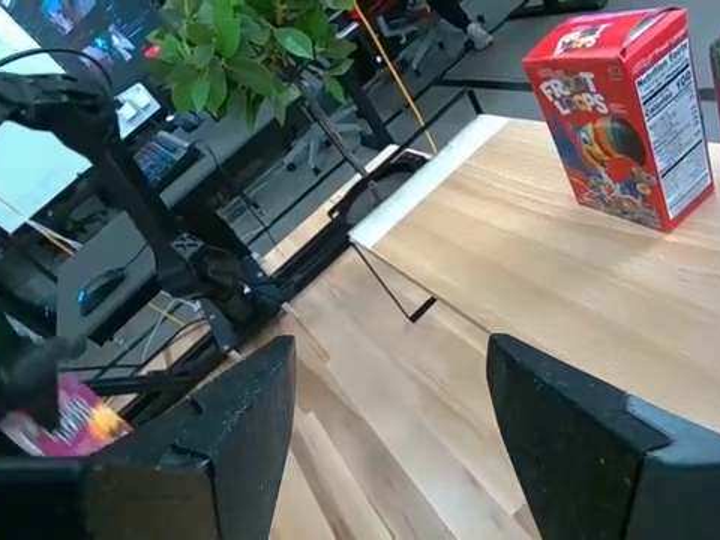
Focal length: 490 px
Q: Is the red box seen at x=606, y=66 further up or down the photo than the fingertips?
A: up
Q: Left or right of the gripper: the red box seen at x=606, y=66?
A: right
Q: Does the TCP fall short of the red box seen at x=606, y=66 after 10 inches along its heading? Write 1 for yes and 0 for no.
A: 0
